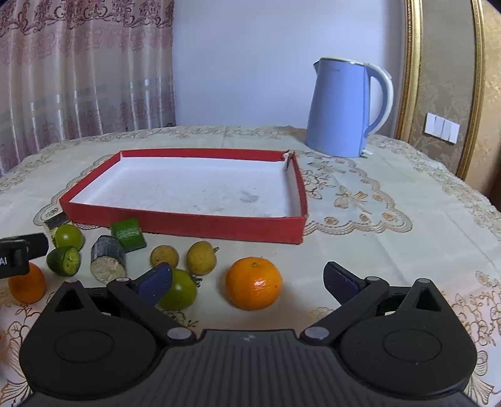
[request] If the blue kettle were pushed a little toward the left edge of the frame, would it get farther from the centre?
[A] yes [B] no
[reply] B
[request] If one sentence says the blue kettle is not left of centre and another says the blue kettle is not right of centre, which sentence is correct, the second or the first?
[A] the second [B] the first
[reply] B
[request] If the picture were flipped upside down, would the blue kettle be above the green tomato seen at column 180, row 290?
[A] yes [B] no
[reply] B
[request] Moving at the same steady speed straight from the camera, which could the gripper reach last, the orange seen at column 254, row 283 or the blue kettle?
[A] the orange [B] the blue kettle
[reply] B
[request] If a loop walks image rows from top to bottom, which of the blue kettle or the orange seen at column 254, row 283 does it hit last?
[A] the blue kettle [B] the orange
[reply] B
